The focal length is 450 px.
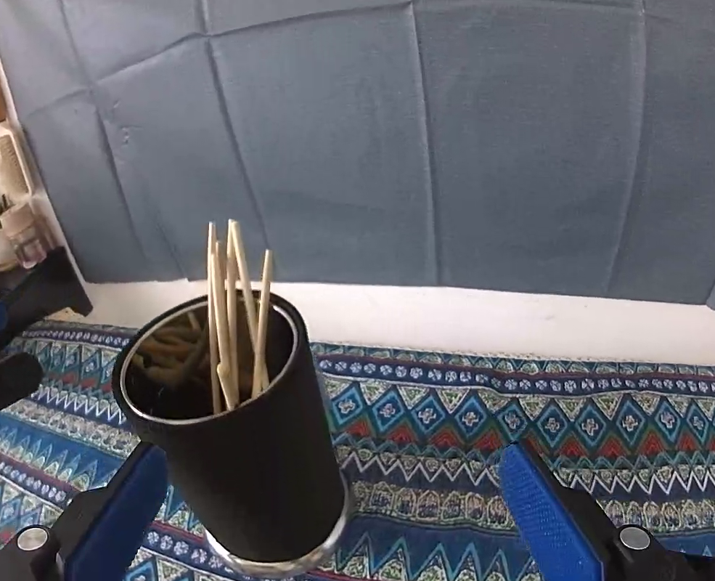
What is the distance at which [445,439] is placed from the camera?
0.347 meters

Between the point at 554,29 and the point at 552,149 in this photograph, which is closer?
the point at 554,29

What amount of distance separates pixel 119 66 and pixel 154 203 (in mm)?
190

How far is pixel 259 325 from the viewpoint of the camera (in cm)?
24.0

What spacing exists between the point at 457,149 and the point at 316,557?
36.9 centimetres

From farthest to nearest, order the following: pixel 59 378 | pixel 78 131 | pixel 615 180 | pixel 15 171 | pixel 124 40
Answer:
pixel 15 171 > pixel 78 131 > pixel 59 378 > pixel 124 40 > pixel 615 180

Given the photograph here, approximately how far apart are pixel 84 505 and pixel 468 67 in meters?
0.409

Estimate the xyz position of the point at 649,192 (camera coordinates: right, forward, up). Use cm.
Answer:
(29.2, 37.0, 10.3)

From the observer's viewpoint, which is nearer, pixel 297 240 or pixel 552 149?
pixel 552 149

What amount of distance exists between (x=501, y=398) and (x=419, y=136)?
253mm

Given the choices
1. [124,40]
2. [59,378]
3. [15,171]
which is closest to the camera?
[124,40]

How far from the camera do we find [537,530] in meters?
0.087

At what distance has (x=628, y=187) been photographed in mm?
375

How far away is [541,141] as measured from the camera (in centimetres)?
37.8

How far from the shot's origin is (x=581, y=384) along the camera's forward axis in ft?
1.191

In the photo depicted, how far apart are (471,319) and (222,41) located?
40.5 cm

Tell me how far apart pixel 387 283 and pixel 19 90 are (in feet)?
1.992

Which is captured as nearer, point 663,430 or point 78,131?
point 663,430

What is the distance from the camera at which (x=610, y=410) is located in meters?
0.333

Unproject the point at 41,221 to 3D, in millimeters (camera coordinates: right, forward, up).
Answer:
(-517, 598, 126)

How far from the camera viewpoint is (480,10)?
32.5 centimetres

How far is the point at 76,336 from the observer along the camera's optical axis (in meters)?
0.510

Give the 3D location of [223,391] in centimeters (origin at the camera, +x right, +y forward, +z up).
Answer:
(-7.9, 25.1, -5.9)
